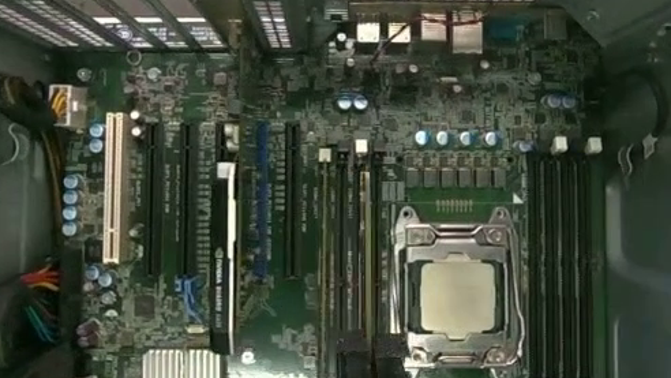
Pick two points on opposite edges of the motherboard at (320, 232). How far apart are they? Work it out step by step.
Real span ≈ 31.2 cm
Edge pixels: (77, 252), (602, 211)
Span in pixels = √((602 - 77)² + (252 - 211)²) = 527 px
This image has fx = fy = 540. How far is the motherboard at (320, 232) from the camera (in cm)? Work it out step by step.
Distance from the camera = focal length · real span / span in pixels = 540 · 31.2 / 527 = 32.0 cm
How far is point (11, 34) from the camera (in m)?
0.274
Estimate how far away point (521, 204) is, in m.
0.323
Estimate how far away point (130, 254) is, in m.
0.317
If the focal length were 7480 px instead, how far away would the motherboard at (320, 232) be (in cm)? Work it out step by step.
Distance from the camera = focal length · real span / span in pixels = 7480 · 31.2 / 527 = 442.8 cm
